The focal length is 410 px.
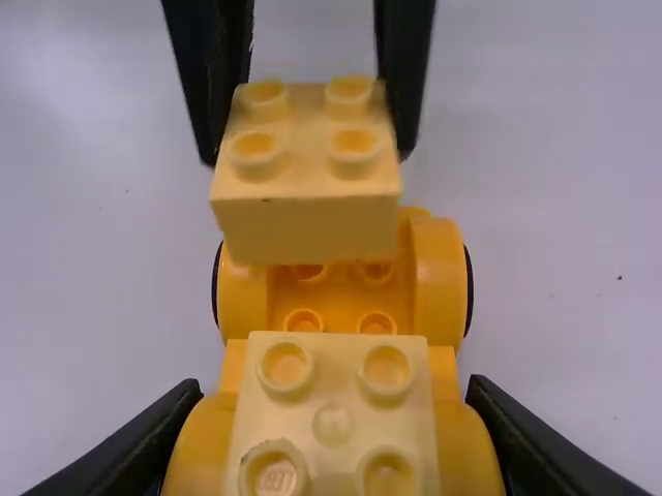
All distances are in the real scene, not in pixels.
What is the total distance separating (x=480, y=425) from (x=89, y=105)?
200 millimetres

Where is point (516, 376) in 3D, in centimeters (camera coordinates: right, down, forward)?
(4.9, 3.3, 10.7)

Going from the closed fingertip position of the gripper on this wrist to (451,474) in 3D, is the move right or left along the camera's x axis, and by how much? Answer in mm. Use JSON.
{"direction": "right", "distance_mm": 19}

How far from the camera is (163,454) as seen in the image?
0.073 metres

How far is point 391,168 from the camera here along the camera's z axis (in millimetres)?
69

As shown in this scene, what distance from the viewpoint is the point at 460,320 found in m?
0.090

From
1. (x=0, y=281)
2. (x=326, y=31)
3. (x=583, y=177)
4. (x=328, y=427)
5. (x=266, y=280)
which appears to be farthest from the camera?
(x=326, y=31)

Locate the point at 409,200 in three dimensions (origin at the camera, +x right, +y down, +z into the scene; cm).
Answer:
(2.7, -1.8, 14.4)

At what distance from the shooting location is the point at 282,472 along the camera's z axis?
2.38 inches

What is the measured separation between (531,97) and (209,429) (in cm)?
18.2

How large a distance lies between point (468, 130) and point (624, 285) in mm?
81

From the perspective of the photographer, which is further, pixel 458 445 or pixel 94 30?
pixel 94 30

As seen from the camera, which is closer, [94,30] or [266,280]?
[266,280]

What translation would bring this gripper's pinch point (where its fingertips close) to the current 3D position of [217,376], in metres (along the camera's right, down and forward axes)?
(-0.031, -0.001, 0.014)

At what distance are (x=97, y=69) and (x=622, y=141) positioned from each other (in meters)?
0.239

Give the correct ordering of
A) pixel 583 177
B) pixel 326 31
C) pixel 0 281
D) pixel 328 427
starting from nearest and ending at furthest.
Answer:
pixel 328 427
pixel 0 281
pixel 583 177
pixel 326 31

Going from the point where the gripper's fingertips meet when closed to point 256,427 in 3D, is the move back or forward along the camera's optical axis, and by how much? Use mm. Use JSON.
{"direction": "back", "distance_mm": 31}

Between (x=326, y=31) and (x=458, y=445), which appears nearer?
(x=458, y=445)

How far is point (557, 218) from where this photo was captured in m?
0.138

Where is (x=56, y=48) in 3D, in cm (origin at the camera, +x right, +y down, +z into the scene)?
(-14.5, -10.8, 21.2)

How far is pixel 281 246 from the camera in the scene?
7.5 centimetres

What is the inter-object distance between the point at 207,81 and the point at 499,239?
0.335 ft

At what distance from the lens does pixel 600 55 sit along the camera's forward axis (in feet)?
0.646

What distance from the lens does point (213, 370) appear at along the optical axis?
0.110 meters

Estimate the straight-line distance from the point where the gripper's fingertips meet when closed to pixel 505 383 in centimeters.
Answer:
4.6

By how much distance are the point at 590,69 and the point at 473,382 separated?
0.179 meters

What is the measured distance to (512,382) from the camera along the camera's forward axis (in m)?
0.106
